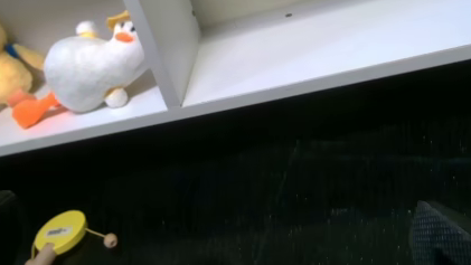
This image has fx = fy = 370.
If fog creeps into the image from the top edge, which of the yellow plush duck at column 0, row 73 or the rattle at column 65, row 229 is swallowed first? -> the yellow plush duck
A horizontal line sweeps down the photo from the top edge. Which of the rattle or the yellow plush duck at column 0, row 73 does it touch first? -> the yellow plush duck
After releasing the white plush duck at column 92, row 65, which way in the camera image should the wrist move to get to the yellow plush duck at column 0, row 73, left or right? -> left
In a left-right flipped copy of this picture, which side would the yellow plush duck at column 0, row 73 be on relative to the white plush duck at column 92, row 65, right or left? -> right
